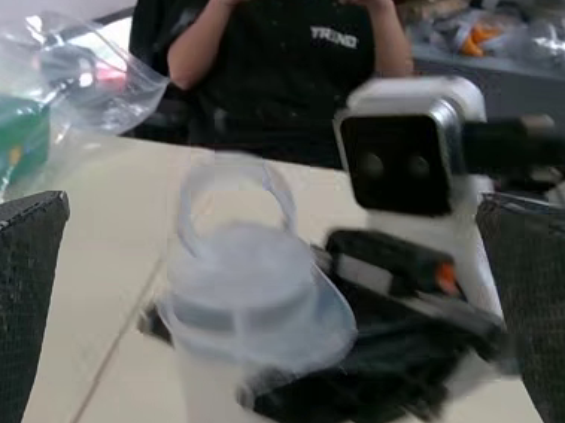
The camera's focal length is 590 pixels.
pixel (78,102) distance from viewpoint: 64.6 cm
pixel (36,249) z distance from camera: 8.5 cm
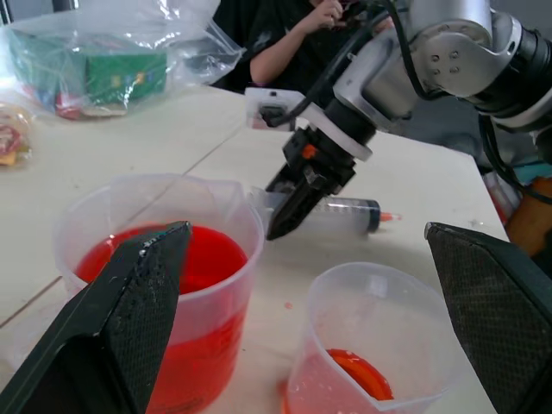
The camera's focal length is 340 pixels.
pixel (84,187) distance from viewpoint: 35.1 cm
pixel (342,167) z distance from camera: 28.2 cm
